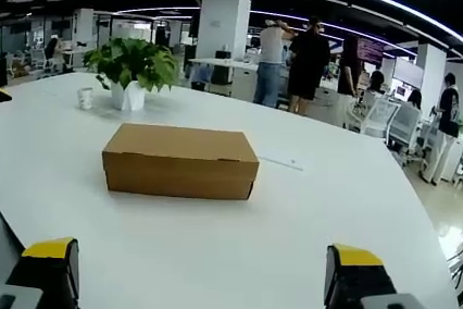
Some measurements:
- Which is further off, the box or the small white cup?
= small white cup
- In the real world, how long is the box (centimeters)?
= 29.6
